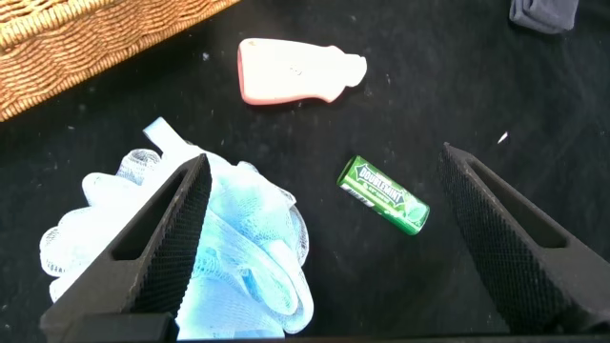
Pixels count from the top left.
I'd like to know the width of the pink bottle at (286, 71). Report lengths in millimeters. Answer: 47 millimeters
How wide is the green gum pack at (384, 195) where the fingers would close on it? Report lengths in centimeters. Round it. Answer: 3 centimeters
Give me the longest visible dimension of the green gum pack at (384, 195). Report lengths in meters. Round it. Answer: 0.08 meters
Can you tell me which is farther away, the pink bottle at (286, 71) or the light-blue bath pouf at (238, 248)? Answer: the pink bottle
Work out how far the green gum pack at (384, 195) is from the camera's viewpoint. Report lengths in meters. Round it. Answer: 0.26 meters
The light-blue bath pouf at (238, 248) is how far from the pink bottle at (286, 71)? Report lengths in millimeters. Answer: 163 millimeters
